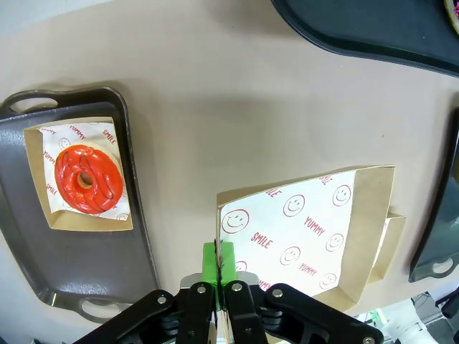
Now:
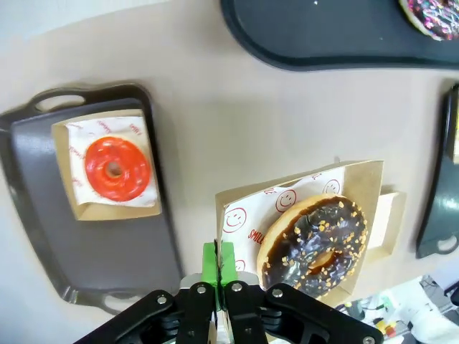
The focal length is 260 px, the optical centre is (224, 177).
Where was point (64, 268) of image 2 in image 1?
[42, 271]
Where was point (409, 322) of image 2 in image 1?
[397, 340]
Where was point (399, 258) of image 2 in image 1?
[392, 279]
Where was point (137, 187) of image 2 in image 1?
[108, 199]
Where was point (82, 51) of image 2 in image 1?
[58, 49]
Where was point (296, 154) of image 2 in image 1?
[286, 171]
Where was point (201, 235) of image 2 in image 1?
[179, 250]
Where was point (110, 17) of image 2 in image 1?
[87, 12]
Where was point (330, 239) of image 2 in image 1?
hidden
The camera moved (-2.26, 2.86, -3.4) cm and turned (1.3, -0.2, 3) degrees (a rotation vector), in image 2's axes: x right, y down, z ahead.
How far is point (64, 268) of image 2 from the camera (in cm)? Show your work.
In image 1: (42, 271)
Lens distortion: too large to triangulate
Depth ~ 41.6 cm
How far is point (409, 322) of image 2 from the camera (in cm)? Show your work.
In image 1: (397, 340)
Lens distortion: too large to triangulate
Depth ~ 58.5 cm
